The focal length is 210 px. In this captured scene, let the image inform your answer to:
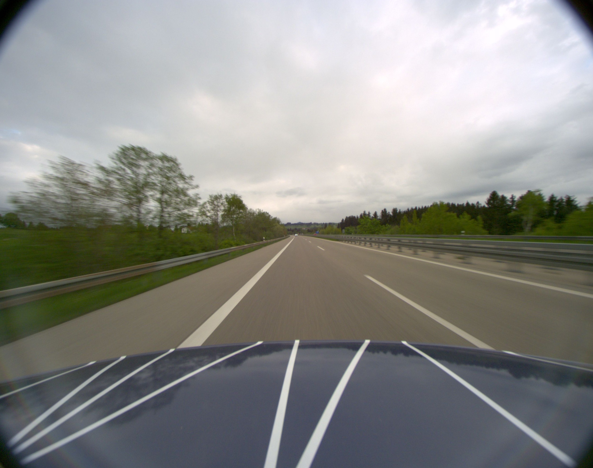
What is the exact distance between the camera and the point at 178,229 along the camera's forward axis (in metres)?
19.9

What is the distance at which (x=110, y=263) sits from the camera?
12.2 metres

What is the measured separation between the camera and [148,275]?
22.6 feet

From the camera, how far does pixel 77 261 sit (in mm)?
10409

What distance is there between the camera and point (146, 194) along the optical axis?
18.6 meters

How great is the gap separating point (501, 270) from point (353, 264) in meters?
5.54

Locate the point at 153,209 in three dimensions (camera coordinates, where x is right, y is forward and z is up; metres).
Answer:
(-14.65, 21.12, 2.69)

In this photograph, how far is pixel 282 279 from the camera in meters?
7.64

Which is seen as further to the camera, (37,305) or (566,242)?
(566,242)

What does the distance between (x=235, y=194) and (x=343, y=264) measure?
3590 centimetres

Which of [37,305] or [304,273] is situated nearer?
[37,305]

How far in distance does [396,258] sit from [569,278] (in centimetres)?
602

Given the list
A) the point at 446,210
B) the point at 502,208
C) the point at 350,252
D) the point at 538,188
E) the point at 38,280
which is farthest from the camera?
the point at 502,208

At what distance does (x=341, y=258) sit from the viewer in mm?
12758

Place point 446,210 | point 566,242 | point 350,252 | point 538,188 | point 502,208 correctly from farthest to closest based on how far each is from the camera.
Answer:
point 502,208, point 446,210, point 538,188, point 566,242, point 350,252

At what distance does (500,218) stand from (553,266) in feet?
311

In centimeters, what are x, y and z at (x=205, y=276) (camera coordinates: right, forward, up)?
(-397, 892, -172)

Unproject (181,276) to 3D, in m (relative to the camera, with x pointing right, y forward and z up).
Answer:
(-4.97, 8.89, -1.70)

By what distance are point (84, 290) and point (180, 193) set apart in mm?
16582

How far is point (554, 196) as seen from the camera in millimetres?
72663

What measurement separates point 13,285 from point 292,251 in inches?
638

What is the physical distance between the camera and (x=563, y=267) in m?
5.56
